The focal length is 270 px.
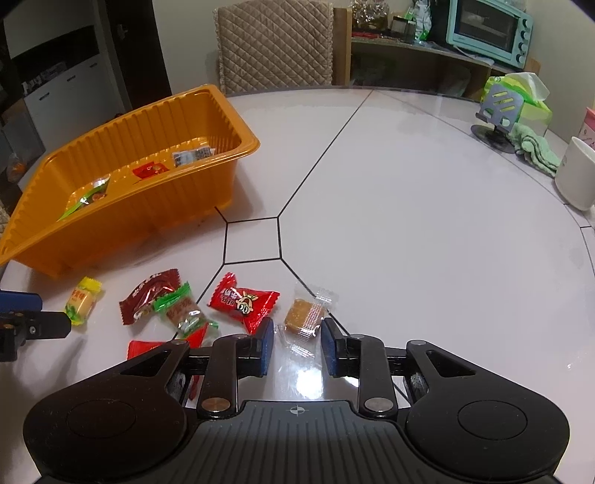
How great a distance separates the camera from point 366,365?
0.076 metres

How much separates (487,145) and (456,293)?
30.2 cm

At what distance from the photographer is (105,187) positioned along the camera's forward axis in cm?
25.1

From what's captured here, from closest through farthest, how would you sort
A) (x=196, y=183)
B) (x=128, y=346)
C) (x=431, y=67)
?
(x=128, y=346)
(x=196, y=183)
(x=431, y=67)

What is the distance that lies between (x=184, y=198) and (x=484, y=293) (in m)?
0.258

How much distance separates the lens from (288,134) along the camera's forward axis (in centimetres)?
33.5

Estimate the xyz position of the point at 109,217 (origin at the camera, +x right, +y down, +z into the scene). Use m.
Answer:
(-0.151, -0.032, 0.188)

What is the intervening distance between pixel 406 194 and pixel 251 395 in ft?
0.737

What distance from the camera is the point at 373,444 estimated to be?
0.146 feet

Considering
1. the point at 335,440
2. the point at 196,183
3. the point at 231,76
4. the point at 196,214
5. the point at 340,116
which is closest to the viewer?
the point at 335,440

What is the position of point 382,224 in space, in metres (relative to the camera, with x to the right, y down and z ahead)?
(0.075, -0.028, 0.232)

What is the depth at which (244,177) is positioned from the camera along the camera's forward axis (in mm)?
282

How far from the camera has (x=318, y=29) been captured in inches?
29.80

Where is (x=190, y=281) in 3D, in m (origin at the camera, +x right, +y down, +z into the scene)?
(-0.081, 0.018, 0.204)

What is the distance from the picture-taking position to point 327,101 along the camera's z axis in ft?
1.333

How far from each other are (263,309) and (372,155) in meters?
0.226

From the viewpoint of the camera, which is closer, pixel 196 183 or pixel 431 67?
pixel 196 183

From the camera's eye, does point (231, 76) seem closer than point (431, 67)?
Yes

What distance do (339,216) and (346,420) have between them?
20.2cm

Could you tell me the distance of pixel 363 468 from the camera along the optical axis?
0.126 ft

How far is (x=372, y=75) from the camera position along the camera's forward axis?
107.3 cm

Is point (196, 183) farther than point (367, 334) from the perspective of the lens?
Yes

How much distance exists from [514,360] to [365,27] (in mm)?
1148
